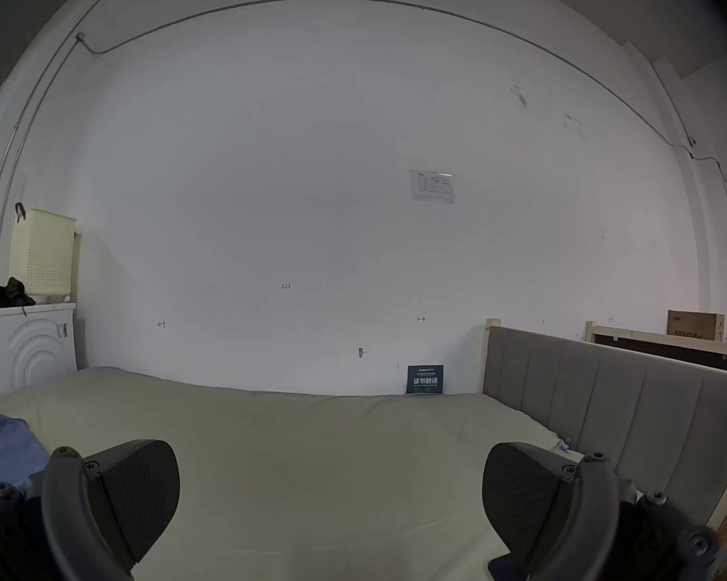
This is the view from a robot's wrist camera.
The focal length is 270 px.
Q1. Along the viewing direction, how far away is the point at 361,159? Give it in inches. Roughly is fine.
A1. 48 in, roughly.

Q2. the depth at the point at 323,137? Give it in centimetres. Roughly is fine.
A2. It's roughly 119 cm from the lens.

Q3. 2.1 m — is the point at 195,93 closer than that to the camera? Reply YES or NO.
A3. YES

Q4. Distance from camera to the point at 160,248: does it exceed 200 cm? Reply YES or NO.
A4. NO

